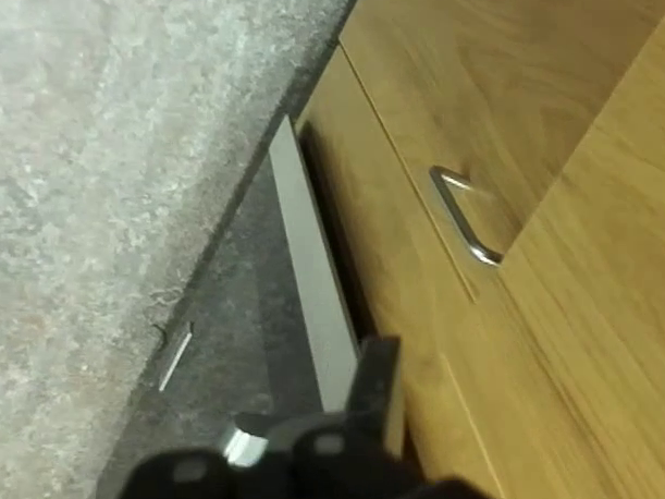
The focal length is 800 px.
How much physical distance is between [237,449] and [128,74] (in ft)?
1.95

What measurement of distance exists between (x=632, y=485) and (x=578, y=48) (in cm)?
27.1

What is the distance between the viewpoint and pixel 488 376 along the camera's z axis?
327 millimetres

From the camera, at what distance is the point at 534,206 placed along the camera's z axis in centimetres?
40.9

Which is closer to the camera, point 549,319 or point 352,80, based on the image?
point 549,319

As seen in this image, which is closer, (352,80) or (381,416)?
(381,416)

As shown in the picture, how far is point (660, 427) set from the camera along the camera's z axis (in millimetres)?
230

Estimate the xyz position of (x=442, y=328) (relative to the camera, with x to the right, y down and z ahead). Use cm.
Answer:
(6.3, 4.5, 45.4)

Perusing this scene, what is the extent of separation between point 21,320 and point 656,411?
3.336 ft

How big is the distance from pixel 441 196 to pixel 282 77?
1.970 feet

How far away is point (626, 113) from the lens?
29.9cm

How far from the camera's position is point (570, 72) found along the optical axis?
0.42 meters

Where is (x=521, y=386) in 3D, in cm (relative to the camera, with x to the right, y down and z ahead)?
(7.3, 5.3, 30.2)

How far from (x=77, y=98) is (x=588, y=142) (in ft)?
2.59

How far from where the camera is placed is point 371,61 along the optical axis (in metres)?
0.74

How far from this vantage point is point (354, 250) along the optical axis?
621mm

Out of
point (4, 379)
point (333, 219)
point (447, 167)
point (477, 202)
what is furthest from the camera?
point (4, 379)

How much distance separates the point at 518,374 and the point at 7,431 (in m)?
1.06

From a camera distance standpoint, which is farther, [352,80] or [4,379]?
[4,379]

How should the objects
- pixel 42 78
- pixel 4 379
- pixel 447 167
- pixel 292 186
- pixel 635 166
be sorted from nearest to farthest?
1. pixel 635 166
2. pixel 447 167
3. pixel 292 186
4. pixel 42 78
5. pixel 4 379

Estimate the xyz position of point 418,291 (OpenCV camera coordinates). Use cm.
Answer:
(5.4, 2.6, 49.7)

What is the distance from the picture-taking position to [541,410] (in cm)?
28.5

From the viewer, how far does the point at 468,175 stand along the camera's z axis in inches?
19.32
